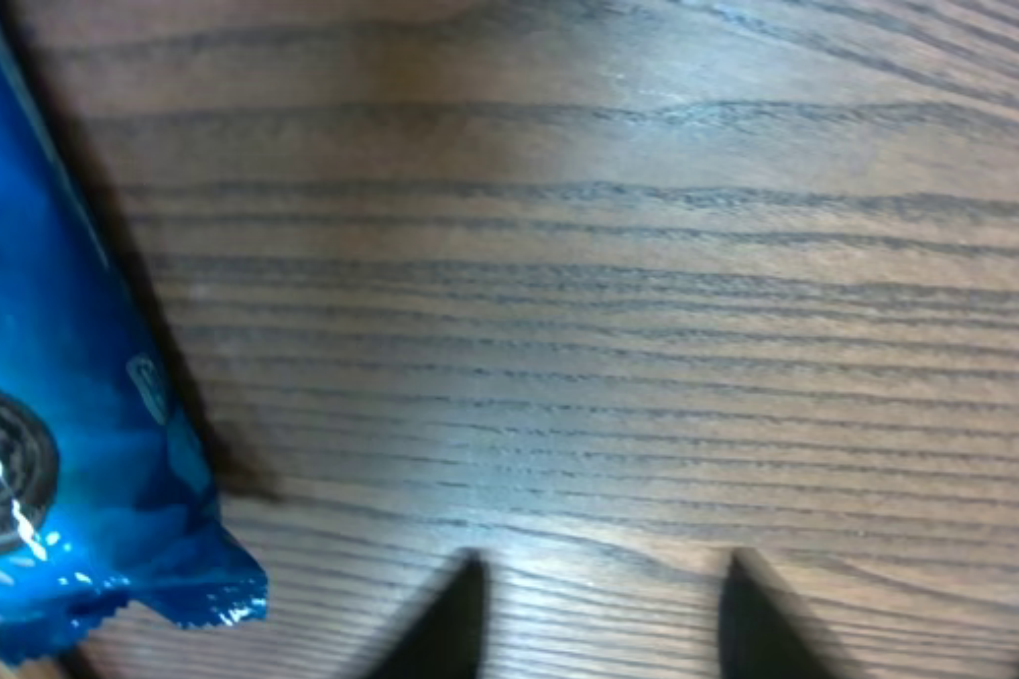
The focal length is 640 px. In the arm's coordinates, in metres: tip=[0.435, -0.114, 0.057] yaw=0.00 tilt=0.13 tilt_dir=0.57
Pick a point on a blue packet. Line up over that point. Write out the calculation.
Blue packet: pixel (95, 534)
Where the gripper would land: (562, 396)
Offset right in the image: about -0.090 m
Offset up in the image: about -0.010 m
Image right, in the arm's axes = (cos(yaw), sin(yaw)) = (cos(0.00), sin(0.00)) = (1.000, 0.000)
Image up, in the arm's axes = (-sin(yaw), cos(yaw)) = (0.000, 1.000)
Move = offset right * image right + offset up * image up = -0.090 * (1.000, 0.000) + (-0.010) * (0.000, 1.000) = (-0.090, -0.010) m
New position = tip + move = (0.435, -0.114) + (-0.090, -0.010) = (0.345, -0.124) m
Distance to move = sqrt((-0.090)^2 + (-0.010)^2) = 0.091 m
Lined up before the move (within 0.02 m)? 0.091 >= 0.02, so no
